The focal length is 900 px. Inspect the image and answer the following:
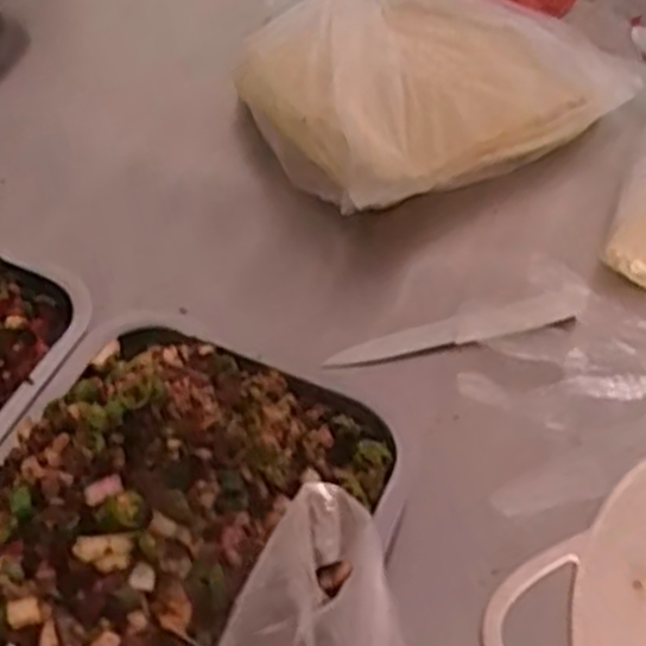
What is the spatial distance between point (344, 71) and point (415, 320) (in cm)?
21.0

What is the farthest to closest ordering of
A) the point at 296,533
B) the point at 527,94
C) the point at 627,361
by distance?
the point at 527,94 > the point at 627,361 > the point at 296,533

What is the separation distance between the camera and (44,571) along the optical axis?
410 millimetres

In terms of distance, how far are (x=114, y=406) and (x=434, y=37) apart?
45.6 cm

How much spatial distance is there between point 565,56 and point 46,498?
0.589 meters

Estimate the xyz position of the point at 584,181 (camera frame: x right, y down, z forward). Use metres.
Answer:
(0.213, -0.116, 0.749)

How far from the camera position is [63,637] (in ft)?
1.281

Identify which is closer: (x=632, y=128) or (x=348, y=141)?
(x=348, y=141)

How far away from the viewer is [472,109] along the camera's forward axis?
69.0 centimetres

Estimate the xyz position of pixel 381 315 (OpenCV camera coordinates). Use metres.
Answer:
(0.040, -0.005, 0.622)

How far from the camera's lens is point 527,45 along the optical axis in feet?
2.584

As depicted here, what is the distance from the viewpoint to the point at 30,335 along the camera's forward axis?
0.538 metres

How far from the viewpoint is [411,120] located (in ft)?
2.205

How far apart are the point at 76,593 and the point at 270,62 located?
1.586 feet

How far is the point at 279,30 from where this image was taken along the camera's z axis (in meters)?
0.751

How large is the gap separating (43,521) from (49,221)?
29.9 cm

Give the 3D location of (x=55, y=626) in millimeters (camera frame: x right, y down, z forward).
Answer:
(-116, 131, 392)

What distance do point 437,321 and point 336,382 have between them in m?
0.090

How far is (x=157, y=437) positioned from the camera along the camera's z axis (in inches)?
17.99

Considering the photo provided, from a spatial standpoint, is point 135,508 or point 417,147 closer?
point 135,508

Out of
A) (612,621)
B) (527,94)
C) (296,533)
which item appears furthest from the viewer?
(527,94)

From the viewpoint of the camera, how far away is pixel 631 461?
55.9 centimetres

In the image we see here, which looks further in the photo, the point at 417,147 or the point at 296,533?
the point at 417,147
